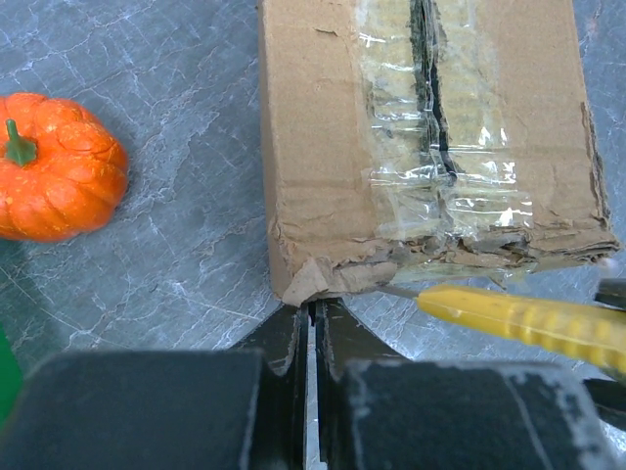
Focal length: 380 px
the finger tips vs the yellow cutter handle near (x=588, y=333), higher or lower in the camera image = higher
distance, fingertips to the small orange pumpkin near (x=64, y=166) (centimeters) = 14
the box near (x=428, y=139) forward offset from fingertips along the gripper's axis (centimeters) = 3
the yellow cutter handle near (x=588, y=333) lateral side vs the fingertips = right
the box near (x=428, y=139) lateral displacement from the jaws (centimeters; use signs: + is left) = -4
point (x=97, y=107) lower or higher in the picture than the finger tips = higher
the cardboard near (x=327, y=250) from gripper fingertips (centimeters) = 3
